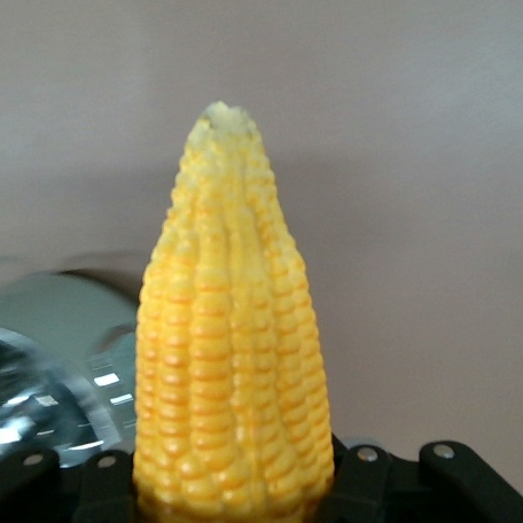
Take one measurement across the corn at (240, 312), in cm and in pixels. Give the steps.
Physical span ≈ 4.1 cm
Endpoints: (139, 312), (313, 312)
Apparent span = 313 − 139 = 174 px
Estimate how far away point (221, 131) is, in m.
0.10
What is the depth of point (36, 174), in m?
0.44
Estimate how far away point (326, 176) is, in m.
0.39
